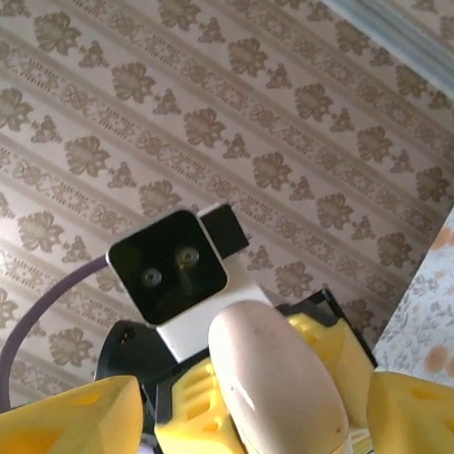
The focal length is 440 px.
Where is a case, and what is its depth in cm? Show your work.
Location: (281, 396)
Opposite edges: (236, 425), (332, 381)
Size in pixels = √((332 − 236)² + (425 − 381)²) = 106 px
Real size ≈ 2.4 cm
Depth = focal length × real size ÷ size in pixels = 440 × 2.4 ÷ 106 = 10.0 cm
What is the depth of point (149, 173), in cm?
72.3
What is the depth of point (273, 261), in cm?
76.7
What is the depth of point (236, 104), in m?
0.74
